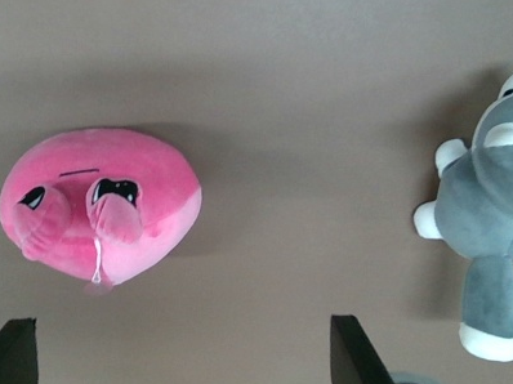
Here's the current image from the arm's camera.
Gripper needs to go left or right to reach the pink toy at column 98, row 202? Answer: left
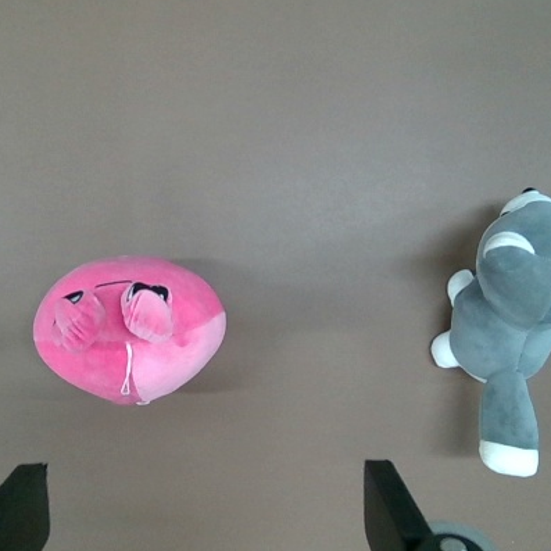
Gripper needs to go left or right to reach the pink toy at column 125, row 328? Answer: left
